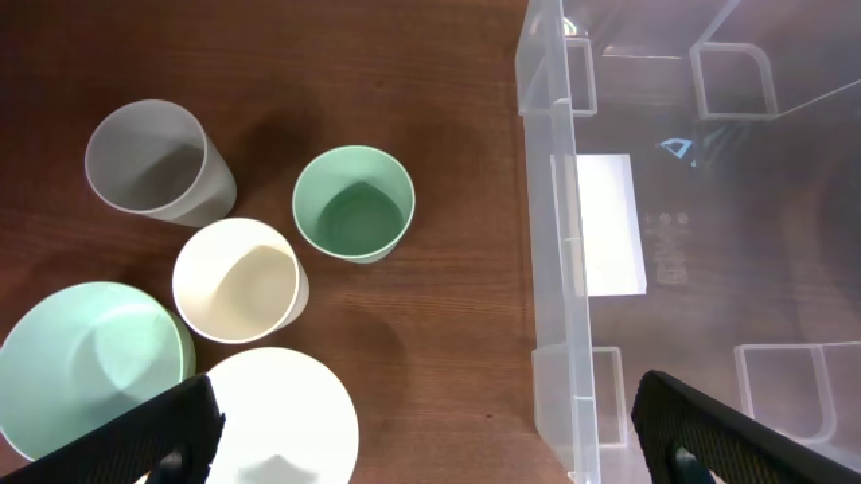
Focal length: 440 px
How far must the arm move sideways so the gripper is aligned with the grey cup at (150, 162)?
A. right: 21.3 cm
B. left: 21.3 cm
B
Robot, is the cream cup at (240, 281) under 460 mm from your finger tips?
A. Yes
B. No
A
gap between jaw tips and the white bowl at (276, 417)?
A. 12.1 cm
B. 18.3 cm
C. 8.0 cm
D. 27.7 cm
D
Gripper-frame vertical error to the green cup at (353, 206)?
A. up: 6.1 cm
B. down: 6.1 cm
B
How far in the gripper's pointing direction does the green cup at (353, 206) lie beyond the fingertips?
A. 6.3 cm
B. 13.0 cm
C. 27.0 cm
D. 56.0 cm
C
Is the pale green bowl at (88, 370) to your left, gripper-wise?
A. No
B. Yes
B
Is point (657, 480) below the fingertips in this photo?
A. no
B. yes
B
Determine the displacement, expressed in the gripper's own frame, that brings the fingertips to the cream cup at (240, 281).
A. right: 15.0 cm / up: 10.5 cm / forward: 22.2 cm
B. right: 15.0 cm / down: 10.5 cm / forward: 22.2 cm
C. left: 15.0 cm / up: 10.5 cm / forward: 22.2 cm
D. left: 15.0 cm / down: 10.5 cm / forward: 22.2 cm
D
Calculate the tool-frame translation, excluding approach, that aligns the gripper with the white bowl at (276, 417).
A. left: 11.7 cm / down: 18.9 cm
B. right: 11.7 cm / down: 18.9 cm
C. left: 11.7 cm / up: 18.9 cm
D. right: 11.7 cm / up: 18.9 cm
A
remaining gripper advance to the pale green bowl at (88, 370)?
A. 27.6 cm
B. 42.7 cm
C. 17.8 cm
C
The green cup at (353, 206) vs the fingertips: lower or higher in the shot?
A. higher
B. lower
A
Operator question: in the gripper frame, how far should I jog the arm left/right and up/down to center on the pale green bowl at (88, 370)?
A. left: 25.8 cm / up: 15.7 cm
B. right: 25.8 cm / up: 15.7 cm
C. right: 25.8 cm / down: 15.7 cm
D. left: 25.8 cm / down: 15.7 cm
D
